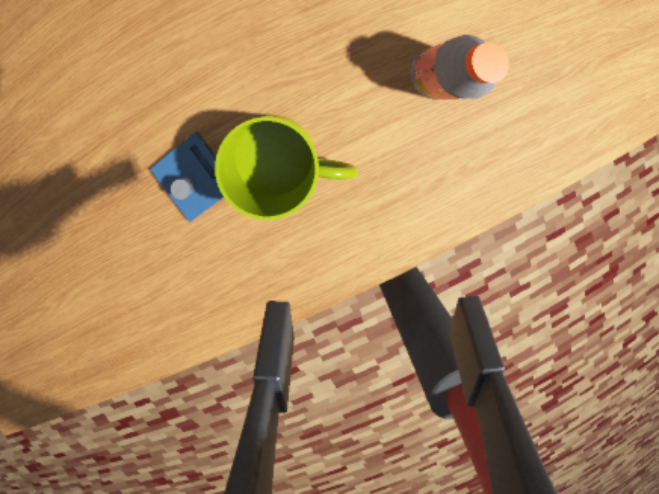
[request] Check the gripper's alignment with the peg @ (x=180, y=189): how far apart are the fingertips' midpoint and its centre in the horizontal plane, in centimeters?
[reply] 14
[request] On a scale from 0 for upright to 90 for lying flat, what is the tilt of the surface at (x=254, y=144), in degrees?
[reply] 90
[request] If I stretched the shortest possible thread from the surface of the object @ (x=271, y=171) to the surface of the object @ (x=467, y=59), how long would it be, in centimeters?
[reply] 10
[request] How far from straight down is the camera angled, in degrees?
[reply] 20
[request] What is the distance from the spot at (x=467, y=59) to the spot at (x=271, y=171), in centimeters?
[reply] 22
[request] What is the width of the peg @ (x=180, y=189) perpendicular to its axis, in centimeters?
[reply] 2
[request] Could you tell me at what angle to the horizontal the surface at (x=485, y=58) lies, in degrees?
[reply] 0
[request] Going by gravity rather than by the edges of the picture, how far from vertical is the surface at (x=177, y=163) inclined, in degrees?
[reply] 90
